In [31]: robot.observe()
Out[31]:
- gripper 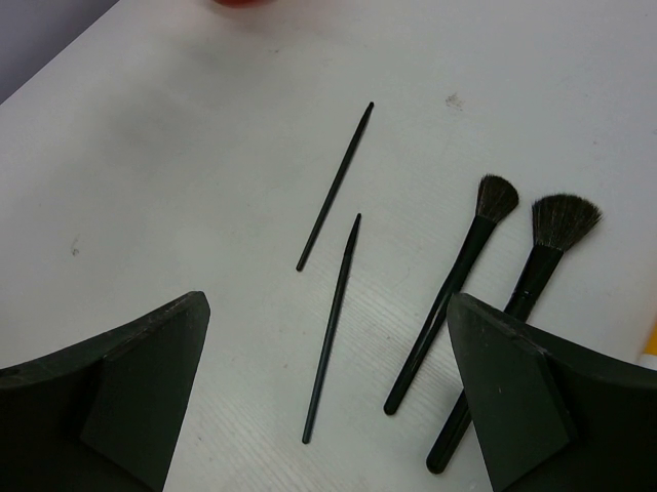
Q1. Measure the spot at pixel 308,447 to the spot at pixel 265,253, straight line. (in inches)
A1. Somewhere around 5.5 in.

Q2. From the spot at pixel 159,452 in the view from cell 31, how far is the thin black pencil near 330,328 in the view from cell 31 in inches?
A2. That's roughly 6.7 in.

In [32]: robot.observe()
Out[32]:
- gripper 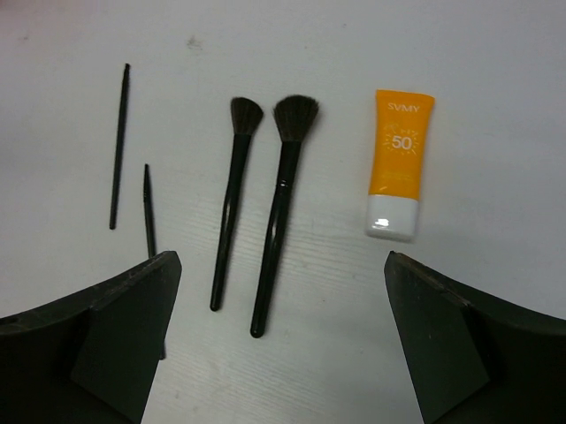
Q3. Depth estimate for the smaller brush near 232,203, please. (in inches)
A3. Around 10.8 in.

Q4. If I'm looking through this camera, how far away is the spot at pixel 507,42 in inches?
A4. Close to 10.9 in.

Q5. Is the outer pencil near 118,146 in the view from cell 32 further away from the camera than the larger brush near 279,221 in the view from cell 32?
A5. yes

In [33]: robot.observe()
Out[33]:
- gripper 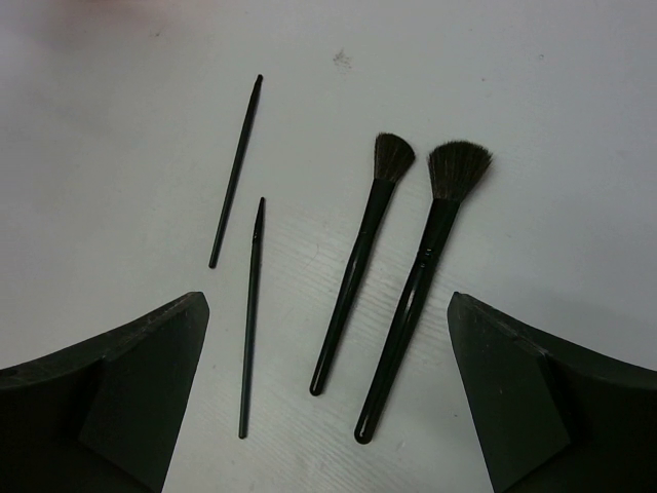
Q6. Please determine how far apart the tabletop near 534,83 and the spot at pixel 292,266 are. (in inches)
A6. Straight line: 7.9 in.

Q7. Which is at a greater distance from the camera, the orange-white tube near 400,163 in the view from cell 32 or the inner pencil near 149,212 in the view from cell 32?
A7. The inner pencil, I'd say.

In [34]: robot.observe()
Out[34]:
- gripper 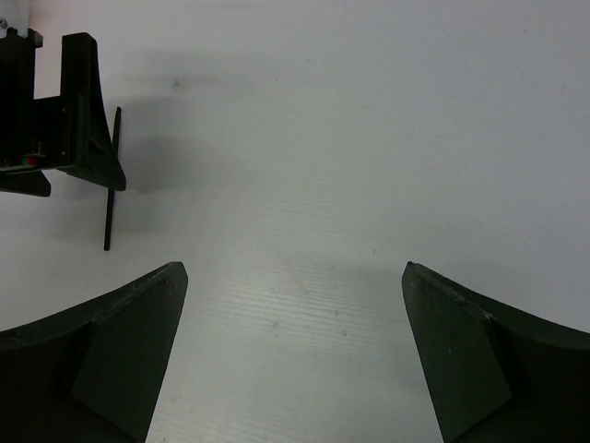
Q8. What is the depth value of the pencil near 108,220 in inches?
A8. Looks like 13.1 in.

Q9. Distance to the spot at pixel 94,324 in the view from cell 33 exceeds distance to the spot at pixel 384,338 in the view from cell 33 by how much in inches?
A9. The spot at pixel 94,324 in the view from cell 33 is farther by 2.4 in.

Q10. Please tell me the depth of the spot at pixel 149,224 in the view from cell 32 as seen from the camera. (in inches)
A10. Approximately 11.3 in.

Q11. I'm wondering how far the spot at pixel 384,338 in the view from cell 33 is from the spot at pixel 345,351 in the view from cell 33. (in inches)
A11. Somewhere around 1.0 in.

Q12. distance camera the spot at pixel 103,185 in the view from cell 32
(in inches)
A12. 12.0 in from the camera.

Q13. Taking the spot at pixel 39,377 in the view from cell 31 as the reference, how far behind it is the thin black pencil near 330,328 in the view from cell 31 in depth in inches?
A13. Approximately 7.9 in.

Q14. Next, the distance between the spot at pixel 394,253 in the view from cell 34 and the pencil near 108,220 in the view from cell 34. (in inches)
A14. That's roughly 10.1 in.

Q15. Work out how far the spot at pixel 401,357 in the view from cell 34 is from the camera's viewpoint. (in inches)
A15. It's 10.0 in away.

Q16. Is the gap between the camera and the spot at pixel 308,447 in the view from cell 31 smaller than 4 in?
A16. no

